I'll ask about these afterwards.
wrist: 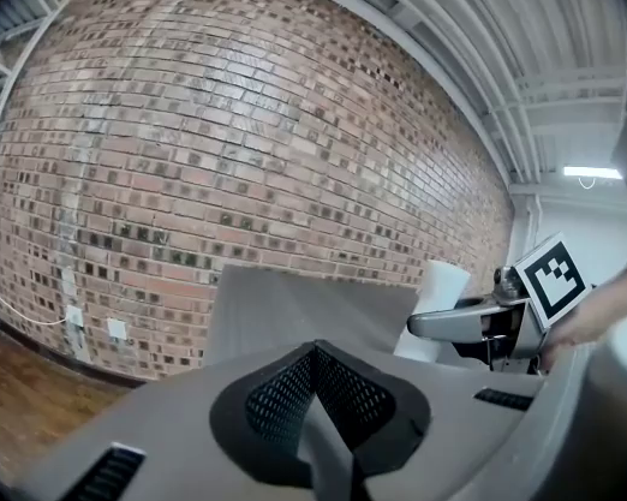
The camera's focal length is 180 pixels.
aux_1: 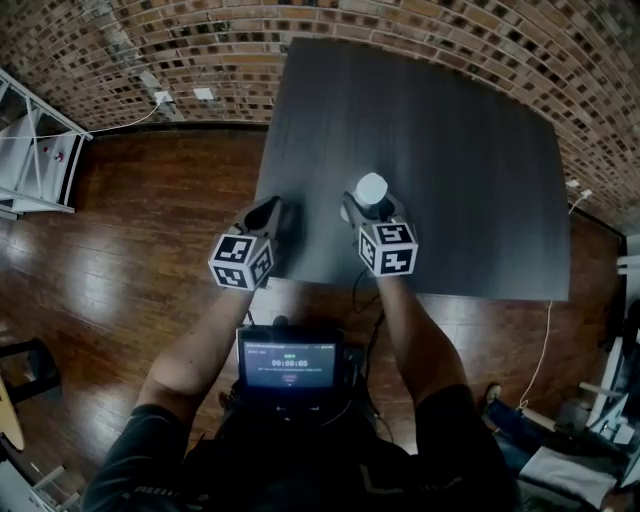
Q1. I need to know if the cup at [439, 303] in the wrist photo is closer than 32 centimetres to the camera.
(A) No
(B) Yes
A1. B

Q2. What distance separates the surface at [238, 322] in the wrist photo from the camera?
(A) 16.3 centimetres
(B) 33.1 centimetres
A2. B

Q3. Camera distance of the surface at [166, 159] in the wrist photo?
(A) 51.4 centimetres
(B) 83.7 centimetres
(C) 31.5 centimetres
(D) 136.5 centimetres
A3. A

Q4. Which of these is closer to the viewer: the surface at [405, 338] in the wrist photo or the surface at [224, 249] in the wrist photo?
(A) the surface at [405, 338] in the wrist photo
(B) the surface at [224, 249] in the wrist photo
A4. A

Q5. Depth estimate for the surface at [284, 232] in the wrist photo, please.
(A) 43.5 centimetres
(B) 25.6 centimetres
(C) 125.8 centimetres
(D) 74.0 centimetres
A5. D

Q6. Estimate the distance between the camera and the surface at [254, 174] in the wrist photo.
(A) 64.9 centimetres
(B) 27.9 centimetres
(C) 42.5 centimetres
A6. A

